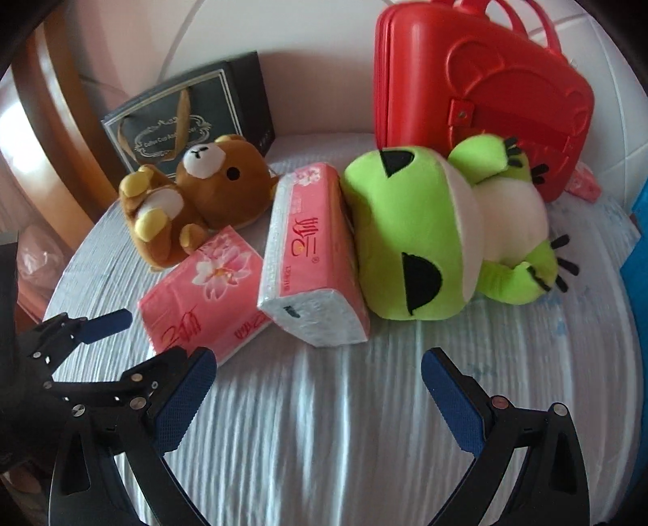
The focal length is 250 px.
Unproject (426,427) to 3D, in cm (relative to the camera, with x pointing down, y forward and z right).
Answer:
(11.1, 14.6, 7.8)

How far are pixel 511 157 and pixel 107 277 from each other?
47.5cm

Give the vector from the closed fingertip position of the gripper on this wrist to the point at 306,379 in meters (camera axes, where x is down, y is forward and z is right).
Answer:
(0.042, 0.048, -0.011)

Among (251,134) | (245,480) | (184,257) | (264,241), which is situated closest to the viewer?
(245,480)

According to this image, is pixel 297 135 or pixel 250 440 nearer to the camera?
pixel 250 440

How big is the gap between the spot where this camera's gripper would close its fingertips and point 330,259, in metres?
0.04

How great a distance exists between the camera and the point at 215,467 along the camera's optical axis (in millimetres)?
139

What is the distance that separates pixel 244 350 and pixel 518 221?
0.801 ft

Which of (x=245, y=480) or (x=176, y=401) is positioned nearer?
(x=176, y=401)

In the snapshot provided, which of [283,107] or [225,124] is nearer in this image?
[225,124]

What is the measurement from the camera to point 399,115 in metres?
0.19

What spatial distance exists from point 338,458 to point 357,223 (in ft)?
0.55

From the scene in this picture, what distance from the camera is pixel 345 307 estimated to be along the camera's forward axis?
13.3cm

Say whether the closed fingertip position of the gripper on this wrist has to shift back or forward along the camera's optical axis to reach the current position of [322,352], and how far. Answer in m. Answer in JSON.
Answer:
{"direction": "forward", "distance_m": 0.058}

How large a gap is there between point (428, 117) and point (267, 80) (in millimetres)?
295

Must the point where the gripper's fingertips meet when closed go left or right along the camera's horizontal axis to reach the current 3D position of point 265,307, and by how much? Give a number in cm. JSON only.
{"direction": "left", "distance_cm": 3.0}

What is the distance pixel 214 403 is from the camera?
0.17 metres

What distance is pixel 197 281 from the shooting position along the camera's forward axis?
0.568 ft

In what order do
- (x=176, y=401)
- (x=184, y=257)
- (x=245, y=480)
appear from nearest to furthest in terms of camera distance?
(x=176, y=401) → (x=245, y=480) → (x=184, y=257)

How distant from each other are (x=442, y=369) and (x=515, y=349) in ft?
0.49

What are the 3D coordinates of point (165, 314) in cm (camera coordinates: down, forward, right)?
(2.9, 16.1, -11.7)

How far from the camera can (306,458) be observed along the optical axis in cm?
14.3

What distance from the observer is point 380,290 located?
0.16 meters

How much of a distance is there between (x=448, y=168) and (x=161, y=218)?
0.22 m

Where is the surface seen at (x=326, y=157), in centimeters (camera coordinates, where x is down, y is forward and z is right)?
(-17.6, 34.1, 0.9)

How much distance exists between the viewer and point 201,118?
0.27 metres

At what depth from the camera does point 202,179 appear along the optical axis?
7.73 inches
